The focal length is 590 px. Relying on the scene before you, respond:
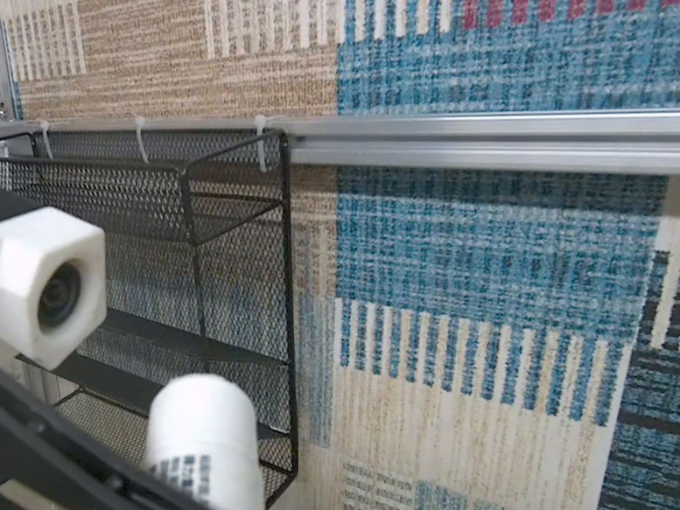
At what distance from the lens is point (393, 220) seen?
0.499 m

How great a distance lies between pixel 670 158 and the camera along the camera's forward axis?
0.373 meters

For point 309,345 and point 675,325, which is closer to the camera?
point 675,325

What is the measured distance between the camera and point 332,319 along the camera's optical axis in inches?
21.33

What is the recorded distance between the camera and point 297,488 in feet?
1.933

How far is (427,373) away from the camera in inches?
20.27

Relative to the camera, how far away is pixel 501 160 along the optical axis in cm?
40.5

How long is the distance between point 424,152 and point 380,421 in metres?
0.231

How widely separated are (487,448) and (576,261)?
0.502 ft

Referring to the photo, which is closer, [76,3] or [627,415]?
[627,415]

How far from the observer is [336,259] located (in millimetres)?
528

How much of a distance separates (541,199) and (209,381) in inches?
14.67

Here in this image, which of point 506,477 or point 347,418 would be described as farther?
point 347,418

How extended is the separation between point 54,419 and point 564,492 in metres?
0.476

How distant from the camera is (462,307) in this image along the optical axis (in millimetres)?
493

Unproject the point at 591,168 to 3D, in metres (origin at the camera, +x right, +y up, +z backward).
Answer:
(0.132, 0.041, -0.388)

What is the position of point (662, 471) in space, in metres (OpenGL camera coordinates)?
(0.213, -0.144, -0.459)

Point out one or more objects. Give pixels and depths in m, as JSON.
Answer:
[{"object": "white cylindrical plastic tube", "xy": [204, 467], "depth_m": 0.099}]
